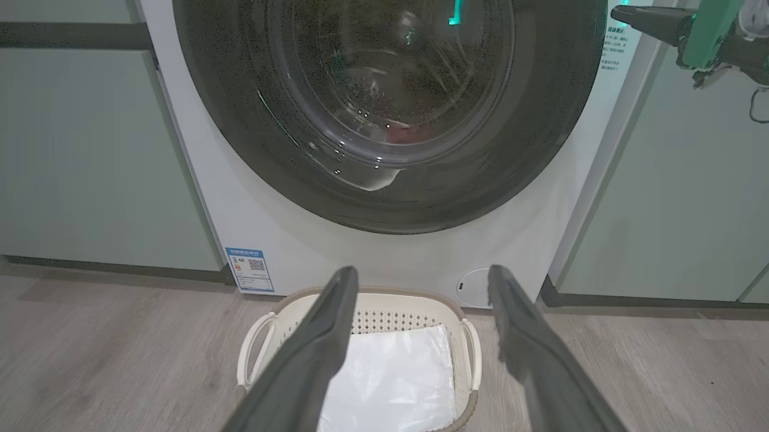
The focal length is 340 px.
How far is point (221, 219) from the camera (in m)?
0.57
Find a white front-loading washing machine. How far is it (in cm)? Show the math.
Location: (390, 144)
Endpoints: (186, 153), (595, 153)
Size in the image = 595 − 186 = 409 px
Real size ≈ 61.1 cm
Distance = focal length × real size ÷ size in the image = 340 × 61.1 ÷ 409 = 50.8 cm
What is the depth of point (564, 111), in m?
0.42
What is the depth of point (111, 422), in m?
0.50
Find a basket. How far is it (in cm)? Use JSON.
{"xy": [394, 309], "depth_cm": 57.7}
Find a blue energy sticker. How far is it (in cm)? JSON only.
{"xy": [247, 265], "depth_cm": 64.1}
